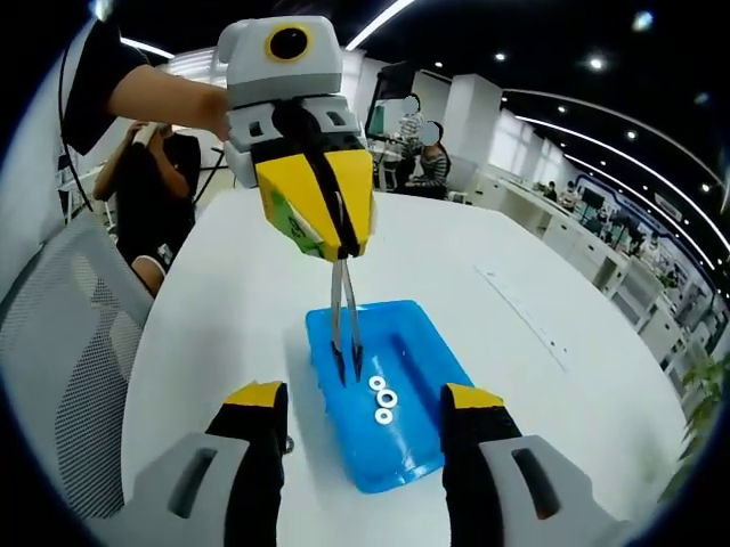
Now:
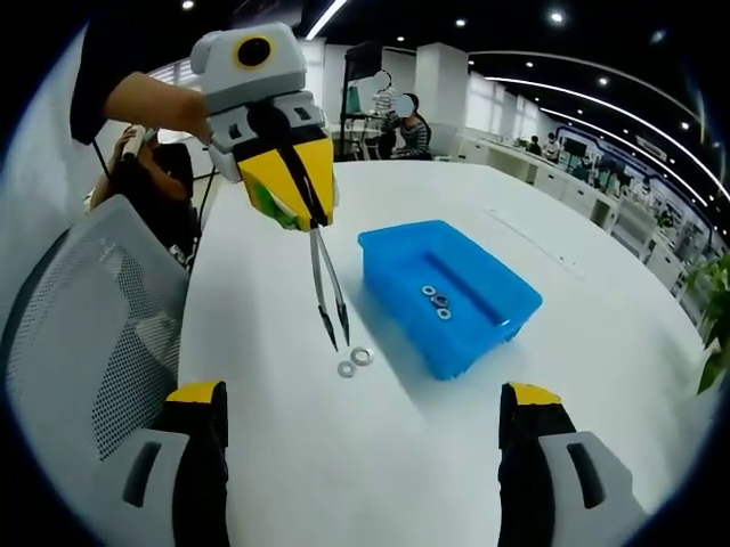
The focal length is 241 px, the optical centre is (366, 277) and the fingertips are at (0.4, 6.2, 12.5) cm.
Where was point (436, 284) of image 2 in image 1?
[389, 376]
